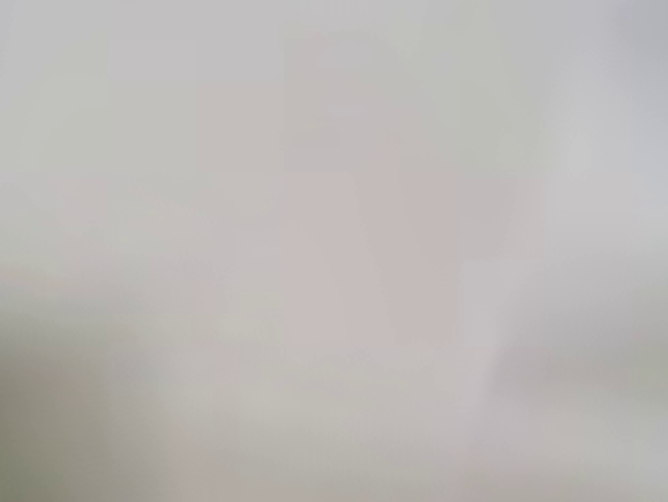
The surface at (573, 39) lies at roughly 10 in from the camera.
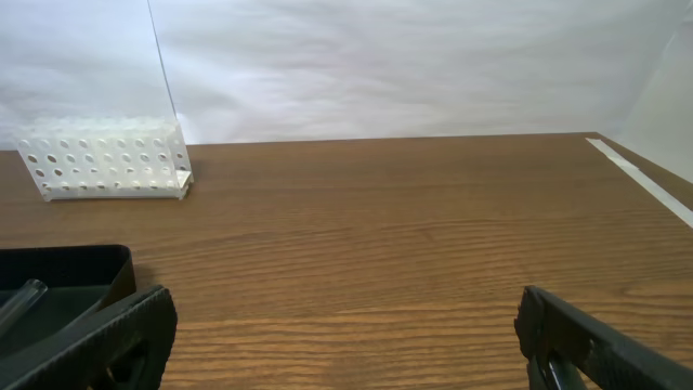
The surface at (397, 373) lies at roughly 10 in from the camera.
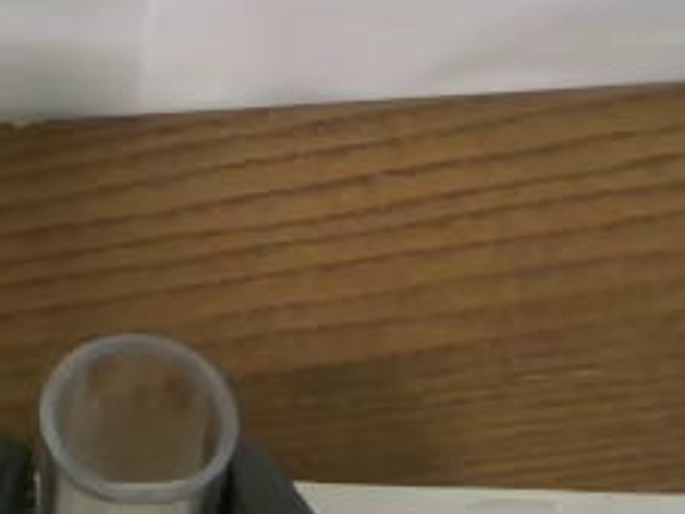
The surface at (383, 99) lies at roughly 12 in from the camera.
